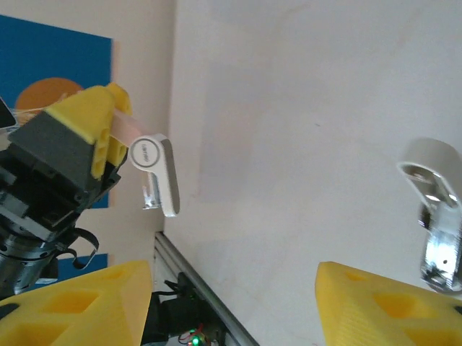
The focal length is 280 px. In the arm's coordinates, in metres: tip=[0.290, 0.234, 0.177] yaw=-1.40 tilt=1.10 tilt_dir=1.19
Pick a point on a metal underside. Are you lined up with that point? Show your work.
Metal underside: pixel (151, 194)
Where the gripper would land if lowered vertically: (444, 233)
Gap right in the image ≈ -0.141 m
Gap up in the image ≈ 0.019 m
Image right, in the arm's axes = (cos(yaw), sin(yaw)) = (cos(-1.40), sin(-1.40)) = (0.170, -0.985)
Image up, in the arm's axes = (-sin(yaw), cos(yaw)) = (0.985, 0.170)
Move = gap right × image right + gap up × image up = -0.141 × (0.170, -0.985) + 0.019 × (0.985, 0.170) = (-0.005, 0.142) m
New position = tip + move = (0.290, 0.234) + (-0.005, 0.142) = (0.285, 0.376) m
Length of the move = √((-0.005)² + 0.142²) = 0.142 m
Lined up (within 0.02 m)? 0.142 ≥ 0.02, so no
